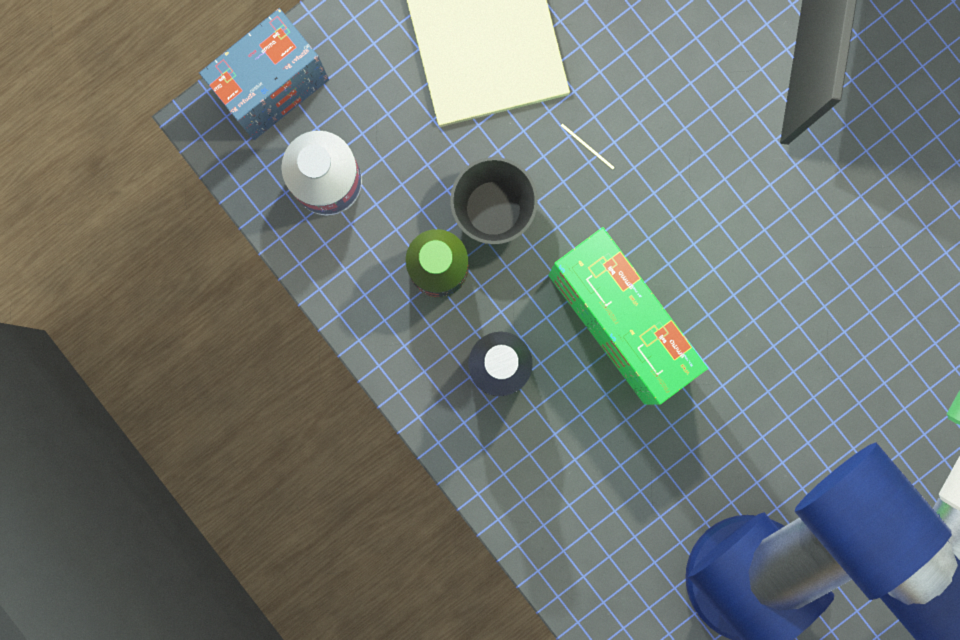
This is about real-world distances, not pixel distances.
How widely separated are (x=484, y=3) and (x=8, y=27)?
43.32 inches

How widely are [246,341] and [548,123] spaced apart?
96.8 cm

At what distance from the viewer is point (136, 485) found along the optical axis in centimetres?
307.4

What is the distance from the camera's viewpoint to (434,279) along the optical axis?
90.33 inches

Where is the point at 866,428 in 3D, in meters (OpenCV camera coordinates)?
(0.382, 0.107, 2.441)

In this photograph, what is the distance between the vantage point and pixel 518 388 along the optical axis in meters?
2.300

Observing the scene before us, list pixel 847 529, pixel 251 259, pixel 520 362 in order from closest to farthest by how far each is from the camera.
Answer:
pixel 847 529 → pixel 520 362 → pixel 251 259

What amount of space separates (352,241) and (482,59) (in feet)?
0.724

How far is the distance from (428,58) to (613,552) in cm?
51.9

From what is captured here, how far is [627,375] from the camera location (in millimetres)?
2374

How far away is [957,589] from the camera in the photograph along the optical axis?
2192mm

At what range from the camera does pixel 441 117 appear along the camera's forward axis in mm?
2430

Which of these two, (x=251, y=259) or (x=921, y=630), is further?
(x=251, y=259)

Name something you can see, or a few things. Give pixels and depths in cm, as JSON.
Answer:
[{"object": "cup", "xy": [494, 200], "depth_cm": 244.5}]

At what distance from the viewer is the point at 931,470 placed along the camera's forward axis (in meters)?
2.440

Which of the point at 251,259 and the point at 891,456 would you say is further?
the point at 251,259

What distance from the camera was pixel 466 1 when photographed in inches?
95.84

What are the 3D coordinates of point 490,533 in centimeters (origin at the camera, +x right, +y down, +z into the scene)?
(1.0, 21.0, 243.7)
